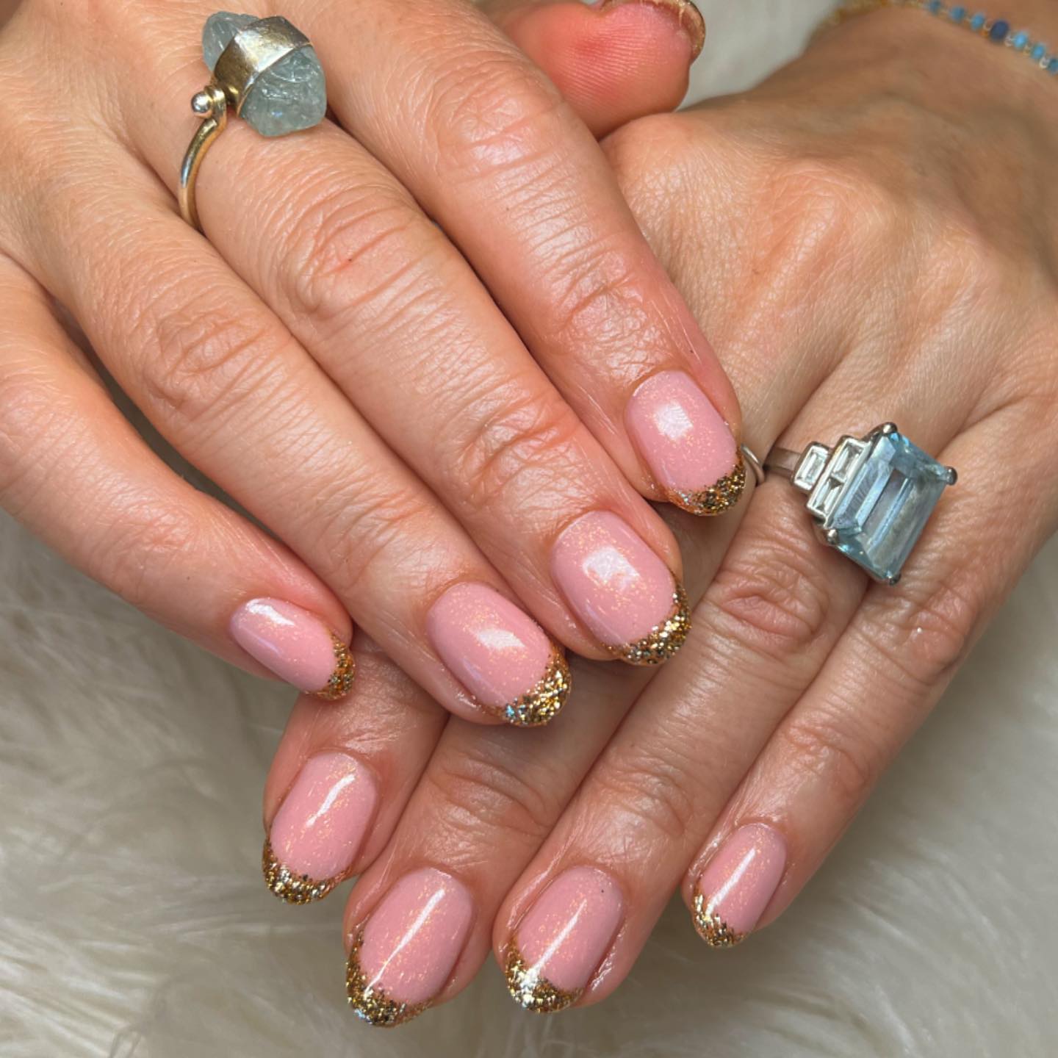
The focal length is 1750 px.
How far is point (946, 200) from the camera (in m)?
0.218
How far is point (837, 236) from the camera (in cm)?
20.8
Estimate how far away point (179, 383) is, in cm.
19.0
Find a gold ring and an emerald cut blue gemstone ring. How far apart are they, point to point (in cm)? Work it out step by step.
Gold ring: at (253, 88), depth ≈ 19.0 cm
Emerald cut blue gemstone ring: at (868, 494), depth ≈ 19.6 cm
Offset across the image ≈ 8.1 cm
Depth offset = 19.6 - 19.0 = 0.6 cm
Distance = √(offset across the image² + depth offset²) = √(8.1² + 0.6²) = 8.1 cm
